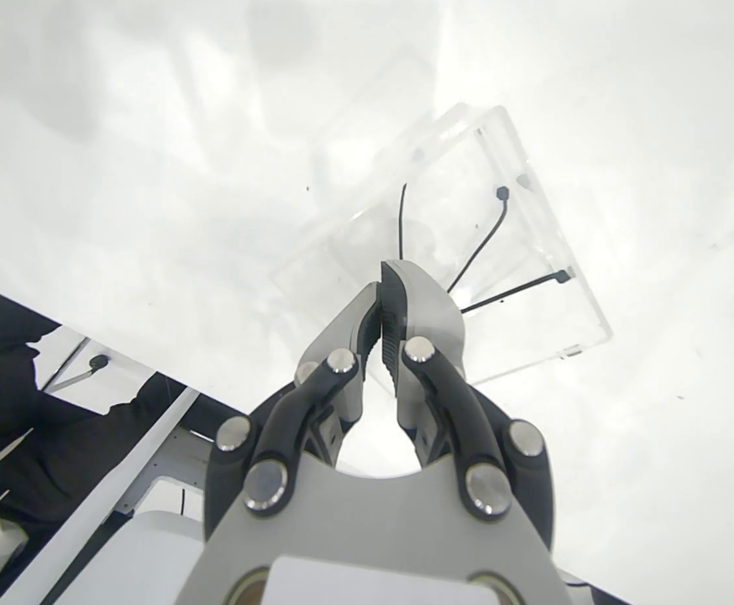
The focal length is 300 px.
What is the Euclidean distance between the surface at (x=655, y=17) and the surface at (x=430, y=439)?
14.5 centimeters.
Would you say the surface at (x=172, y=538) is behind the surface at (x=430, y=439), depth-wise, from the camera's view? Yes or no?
Yes.
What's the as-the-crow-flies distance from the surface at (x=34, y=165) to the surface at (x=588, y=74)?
24.2 centimeters.
